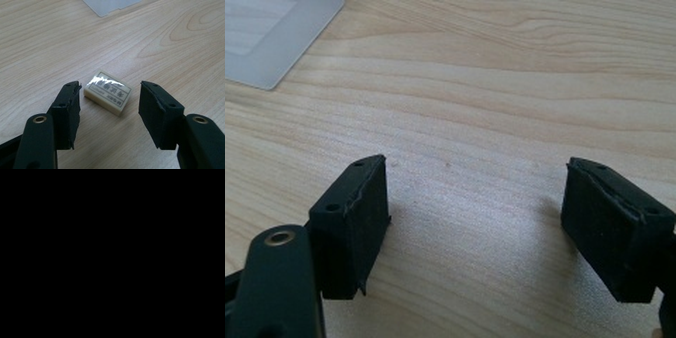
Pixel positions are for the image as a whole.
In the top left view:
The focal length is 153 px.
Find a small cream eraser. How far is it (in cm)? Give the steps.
Pixel: (107, 92)
Endpoints: (90, 81), (126, 102)
Size in pixels = √((126 - 90)² + (102 - 81)²) = 42 px
True size ≈ 3.2 cm
Distance from the camera = focal length × true size / size in pixels = 153 × 3.2 / 42 = 11.7 cm
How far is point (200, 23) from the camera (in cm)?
17.7
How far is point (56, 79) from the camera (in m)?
0.131
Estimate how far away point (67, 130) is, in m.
0.072
